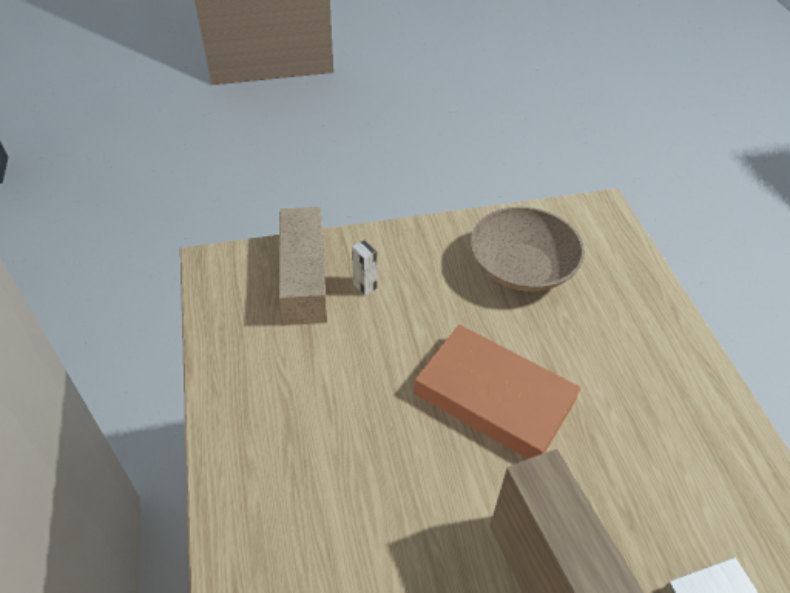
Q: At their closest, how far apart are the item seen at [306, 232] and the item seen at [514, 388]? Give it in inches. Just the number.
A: 5.1
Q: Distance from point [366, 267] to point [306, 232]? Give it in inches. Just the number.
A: 3.4
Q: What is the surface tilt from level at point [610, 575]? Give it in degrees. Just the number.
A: 0
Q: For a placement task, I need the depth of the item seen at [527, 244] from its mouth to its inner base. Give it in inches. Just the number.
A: 1.3
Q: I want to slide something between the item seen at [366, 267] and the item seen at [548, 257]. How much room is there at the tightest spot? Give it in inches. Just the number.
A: 4.4
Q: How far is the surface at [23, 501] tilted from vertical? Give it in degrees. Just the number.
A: 0
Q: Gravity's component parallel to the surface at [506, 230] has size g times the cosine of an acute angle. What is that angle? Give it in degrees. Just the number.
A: 46
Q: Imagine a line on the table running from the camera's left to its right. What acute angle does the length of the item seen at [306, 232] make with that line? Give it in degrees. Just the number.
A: 84
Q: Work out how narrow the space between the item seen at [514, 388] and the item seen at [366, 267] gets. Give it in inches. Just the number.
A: 4.5
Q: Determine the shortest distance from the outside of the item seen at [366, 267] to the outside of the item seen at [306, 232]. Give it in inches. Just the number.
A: 1.3
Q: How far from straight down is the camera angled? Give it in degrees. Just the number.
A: 41
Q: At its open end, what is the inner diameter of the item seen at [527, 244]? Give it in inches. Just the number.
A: 4.9
